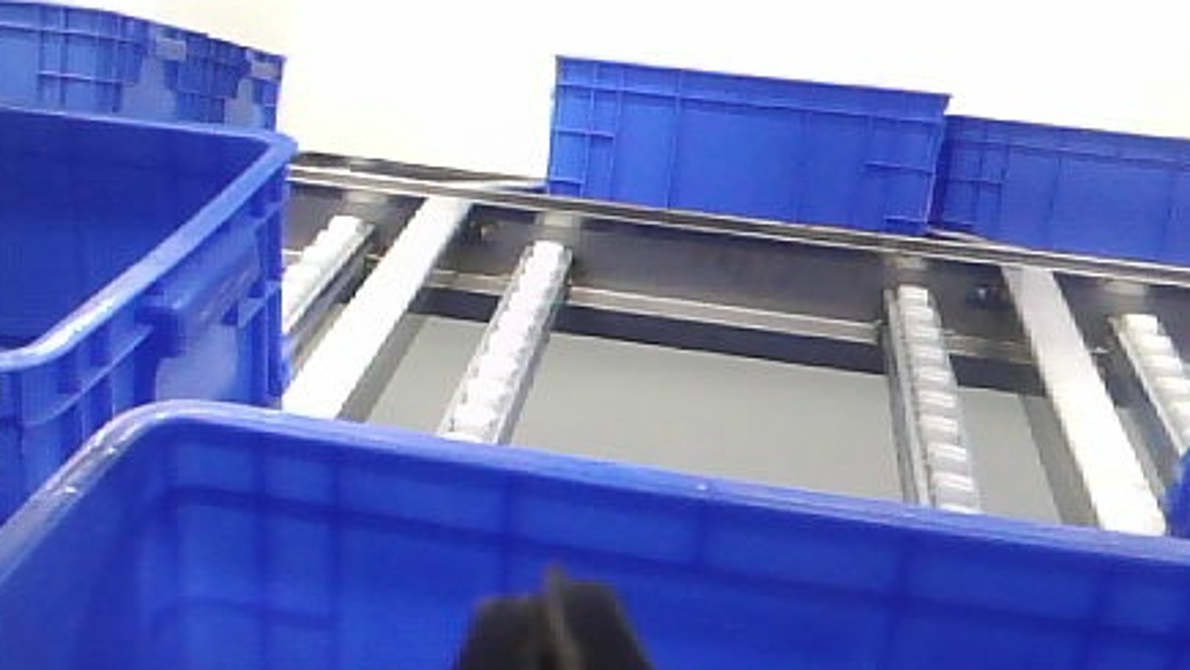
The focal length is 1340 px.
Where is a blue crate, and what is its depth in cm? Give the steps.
Location: (761, 149)
Opposite edges: (552, 127), (933, 165)
Apparent span = √((933 - 552)² + (165 - 127)²) = 383 px
Real span ≈ 42.2 cm
Distance = focal length · real span / apparent span = 1340 · 42.2 / 383 = 147.6 cm
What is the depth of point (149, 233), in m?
0.836
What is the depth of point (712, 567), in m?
0.479
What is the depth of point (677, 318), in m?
1.136
